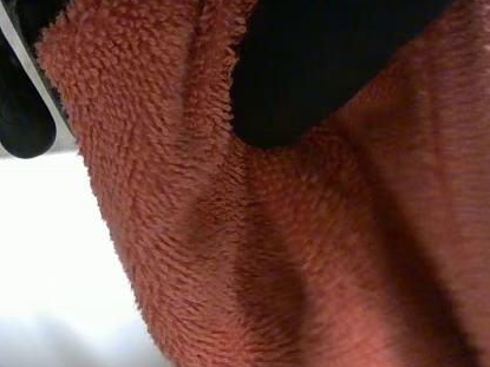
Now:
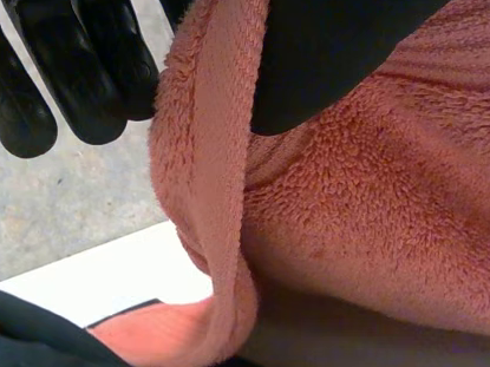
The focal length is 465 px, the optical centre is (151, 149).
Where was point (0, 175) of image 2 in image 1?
out of view
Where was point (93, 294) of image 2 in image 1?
out of view
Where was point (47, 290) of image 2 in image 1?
out of view
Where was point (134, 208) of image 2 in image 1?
out of view
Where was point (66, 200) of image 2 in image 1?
out of view
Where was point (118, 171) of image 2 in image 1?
out of view
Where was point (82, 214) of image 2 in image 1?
out of view
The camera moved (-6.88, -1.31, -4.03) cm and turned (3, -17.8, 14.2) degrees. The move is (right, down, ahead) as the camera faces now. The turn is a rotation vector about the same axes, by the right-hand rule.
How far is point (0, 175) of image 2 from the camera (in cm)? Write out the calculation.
In image 1: out of view, so can't triangulate
Estimated depth ≈ 59.0 cm
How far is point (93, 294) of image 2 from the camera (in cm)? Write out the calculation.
In image 1: out of view, so can't triangulate
Estimated depth ≈ 45.8 cm
